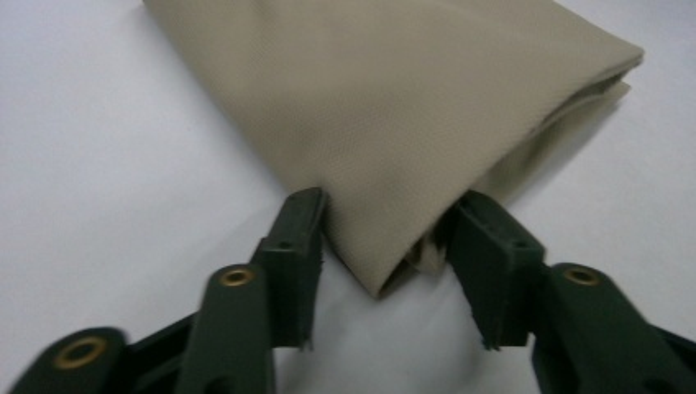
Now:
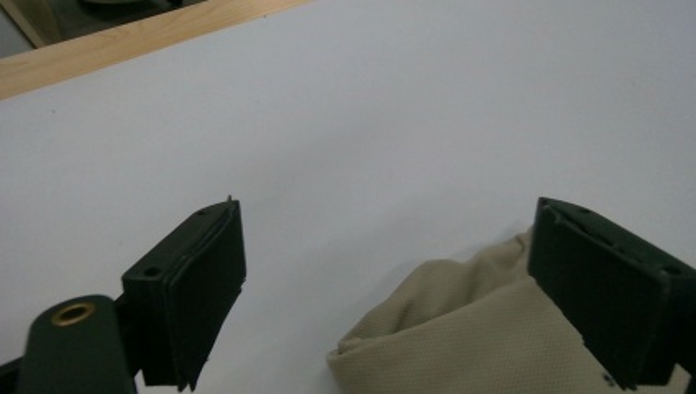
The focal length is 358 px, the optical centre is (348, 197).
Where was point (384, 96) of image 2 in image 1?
out of view
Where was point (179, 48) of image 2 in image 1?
out of view
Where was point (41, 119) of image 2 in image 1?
out of view
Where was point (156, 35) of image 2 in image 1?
out of view
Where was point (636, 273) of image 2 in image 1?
on the gripper
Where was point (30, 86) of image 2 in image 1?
out of view
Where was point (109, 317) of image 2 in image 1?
on the gripper
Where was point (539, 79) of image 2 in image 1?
out of view
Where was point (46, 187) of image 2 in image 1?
out of view
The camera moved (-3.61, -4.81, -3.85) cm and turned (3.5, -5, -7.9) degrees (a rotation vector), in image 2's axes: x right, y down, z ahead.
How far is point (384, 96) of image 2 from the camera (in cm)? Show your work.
Same point in image 1: out of view, so can't triangulate
Depth: about 24.4 cm
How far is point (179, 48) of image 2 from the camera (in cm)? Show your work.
Same point in image 1: out of view, so can't triangulate
Depth: about 27.4 cm
